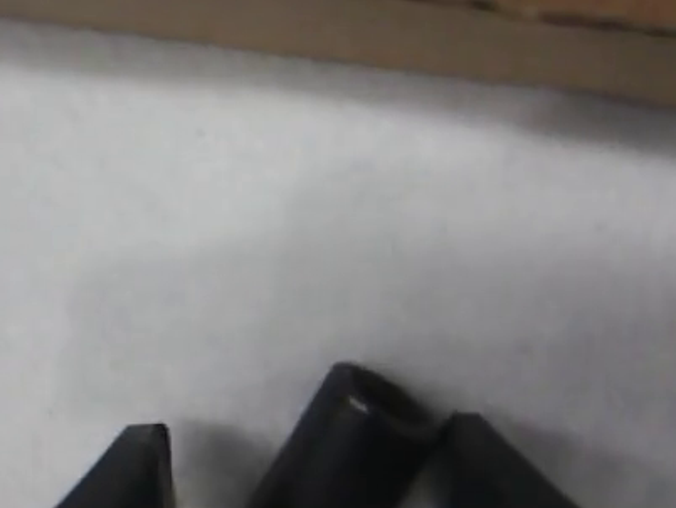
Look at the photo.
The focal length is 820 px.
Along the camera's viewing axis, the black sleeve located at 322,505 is 11.2 cm out.
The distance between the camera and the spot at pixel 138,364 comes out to 12.7 cm.
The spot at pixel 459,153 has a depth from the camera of 11.9 cm.
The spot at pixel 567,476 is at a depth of 12.1 cm.
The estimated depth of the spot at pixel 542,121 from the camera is 11.7 cm.
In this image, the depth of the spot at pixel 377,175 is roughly 12.0 cm.
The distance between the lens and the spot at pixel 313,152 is 12.1 cm.
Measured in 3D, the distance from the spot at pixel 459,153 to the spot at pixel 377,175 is 1.2 cm.
